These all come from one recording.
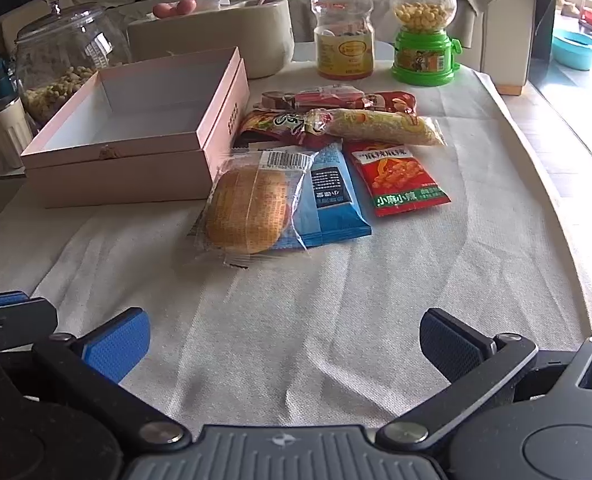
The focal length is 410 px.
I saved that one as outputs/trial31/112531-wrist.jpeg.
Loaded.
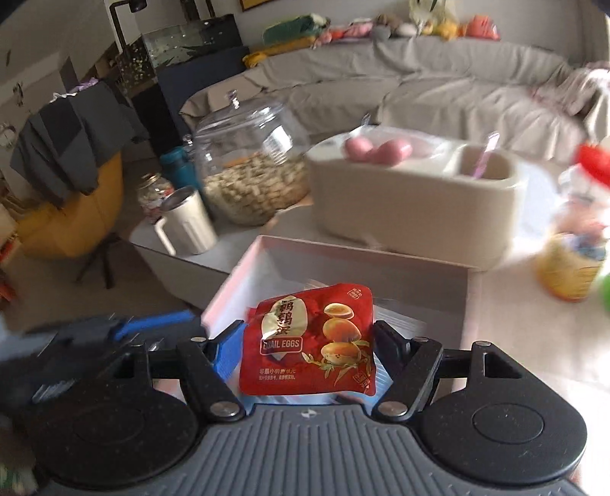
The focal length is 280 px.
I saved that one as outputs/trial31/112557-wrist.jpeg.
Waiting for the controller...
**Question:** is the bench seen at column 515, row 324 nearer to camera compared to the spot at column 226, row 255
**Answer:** yes

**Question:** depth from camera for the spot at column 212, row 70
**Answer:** 172.6 cm

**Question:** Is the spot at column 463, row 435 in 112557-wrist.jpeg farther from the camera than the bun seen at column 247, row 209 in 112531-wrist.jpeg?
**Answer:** no

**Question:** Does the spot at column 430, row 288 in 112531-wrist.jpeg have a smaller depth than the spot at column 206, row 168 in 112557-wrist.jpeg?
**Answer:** yes

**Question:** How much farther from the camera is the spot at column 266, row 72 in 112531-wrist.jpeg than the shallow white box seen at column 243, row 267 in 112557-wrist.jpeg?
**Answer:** 27.4 cm

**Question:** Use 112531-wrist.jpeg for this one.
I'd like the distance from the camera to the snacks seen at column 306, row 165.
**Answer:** 30.7 cm

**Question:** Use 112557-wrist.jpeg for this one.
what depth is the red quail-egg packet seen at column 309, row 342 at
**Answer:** 12.2 cm

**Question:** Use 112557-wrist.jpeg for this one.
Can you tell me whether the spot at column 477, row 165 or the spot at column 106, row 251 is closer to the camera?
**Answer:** the spot at column 477, row 165

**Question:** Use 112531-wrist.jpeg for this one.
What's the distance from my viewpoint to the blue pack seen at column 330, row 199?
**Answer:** 31.7 cm

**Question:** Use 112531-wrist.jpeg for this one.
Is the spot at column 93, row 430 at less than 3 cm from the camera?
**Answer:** no

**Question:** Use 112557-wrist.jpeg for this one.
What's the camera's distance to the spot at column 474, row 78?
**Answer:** 121.2 cm

